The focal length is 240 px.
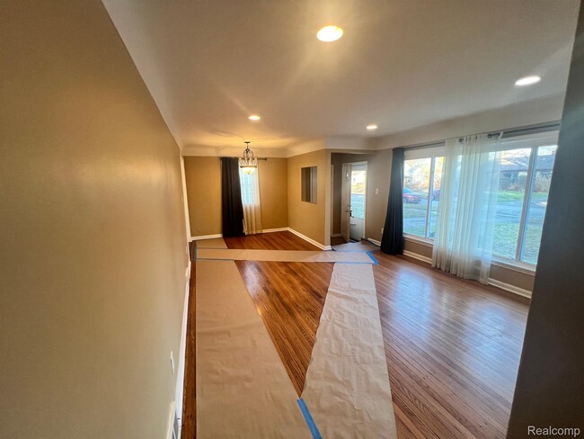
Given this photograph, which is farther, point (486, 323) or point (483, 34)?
point (486, 323)

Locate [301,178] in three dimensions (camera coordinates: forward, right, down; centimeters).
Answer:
(605, 24, -105)

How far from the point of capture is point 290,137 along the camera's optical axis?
4.65 m

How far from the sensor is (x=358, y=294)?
3232 mm

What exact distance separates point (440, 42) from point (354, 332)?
2.48 metres

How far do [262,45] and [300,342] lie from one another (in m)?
2.46

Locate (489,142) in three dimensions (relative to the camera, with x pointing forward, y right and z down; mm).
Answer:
(3277, 2742, -1068)

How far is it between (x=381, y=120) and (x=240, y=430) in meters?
3.78

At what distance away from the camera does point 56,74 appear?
1.66ft

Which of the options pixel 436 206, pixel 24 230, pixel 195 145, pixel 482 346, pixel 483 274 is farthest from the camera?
pixel 195 145

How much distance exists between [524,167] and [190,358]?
14.8 feet

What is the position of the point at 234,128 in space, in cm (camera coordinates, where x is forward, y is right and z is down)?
(373, -90, -144)

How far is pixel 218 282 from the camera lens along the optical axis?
368cm

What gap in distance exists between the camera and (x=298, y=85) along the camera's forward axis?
207 cm

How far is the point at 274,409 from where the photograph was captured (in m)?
1.65

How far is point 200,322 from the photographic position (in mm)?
2646

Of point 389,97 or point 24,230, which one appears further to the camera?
point 389,97

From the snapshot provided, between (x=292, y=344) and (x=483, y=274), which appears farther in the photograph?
(x=483, y=274)

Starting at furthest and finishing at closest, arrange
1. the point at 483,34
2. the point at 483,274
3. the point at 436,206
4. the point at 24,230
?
the point at 436,206 > the point at 483,274 > the point at 483,34 > the point at 24,230

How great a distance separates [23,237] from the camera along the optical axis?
14.9 inches

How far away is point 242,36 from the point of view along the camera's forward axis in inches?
54.5

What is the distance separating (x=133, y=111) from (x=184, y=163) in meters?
5.15

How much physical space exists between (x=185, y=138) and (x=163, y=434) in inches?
179
